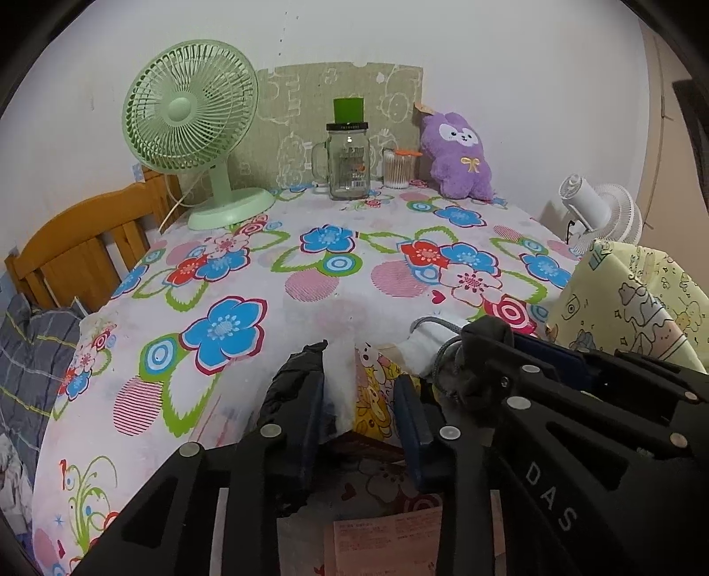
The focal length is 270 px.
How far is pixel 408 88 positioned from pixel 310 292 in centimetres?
52.6

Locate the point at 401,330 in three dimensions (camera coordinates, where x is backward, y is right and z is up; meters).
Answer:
(-0.217, 0.035, -0.017)

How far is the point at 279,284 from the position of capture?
26.9cm

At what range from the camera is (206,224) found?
401 mm

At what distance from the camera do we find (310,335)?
8.47 inches

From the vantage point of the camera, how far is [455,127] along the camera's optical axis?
45.2 centimetres

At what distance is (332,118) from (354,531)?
63.8 centimetres

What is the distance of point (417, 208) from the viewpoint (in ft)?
1.39

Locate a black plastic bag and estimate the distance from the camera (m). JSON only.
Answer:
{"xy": [290, 377], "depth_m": 0.151}

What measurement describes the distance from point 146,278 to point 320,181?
0.42 metres

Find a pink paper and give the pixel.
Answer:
(390, 545)

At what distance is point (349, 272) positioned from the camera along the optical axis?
0.28 m

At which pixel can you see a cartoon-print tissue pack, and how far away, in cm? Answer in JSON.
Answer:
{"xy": [368, 390], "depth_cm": 10.4}

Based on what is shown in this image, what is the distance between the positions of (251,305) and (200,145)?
26.5 centimetres

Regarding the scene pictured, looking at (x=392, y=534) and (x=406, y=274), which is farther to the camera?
(x=406, y=274)

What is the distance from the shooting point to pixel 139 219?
490 mm

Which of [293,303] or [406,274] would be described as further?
[406,274]

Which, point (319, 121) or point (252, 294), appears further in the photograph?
point (319, 121)

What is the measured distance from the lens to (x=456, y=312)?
0.23 m

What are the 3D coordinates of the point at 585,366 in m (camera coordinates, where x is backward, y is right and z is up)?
(-0.083, 0.096, -0.024)
